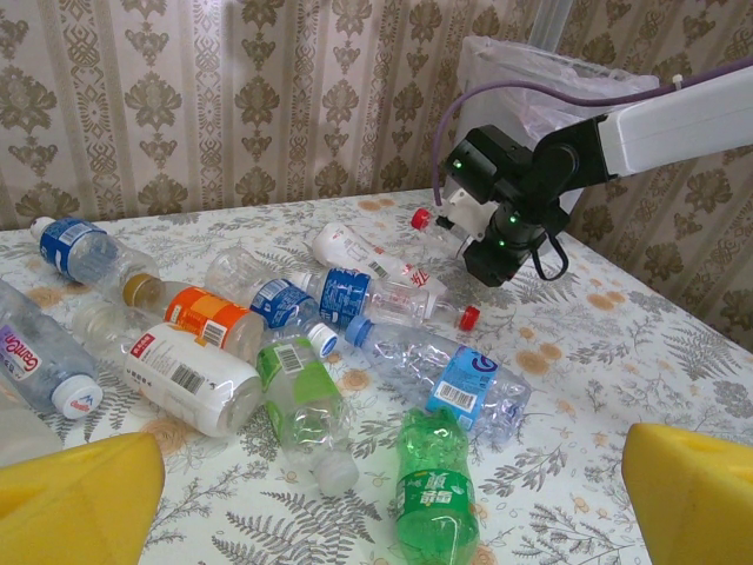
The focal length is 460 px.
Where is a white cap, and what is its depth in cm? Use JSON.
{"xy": [77, 397], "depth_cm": 36.5}
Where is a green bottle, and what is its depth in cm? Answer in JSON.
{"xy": [438, 524], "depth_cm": 31.6}
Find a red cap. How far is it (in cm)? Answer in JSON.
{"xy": [421, 220], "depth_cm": 64.4}
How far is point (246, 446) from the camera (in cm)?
39.6
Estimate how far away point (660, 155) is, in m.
0.38
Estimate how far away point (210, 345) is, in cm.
40.1
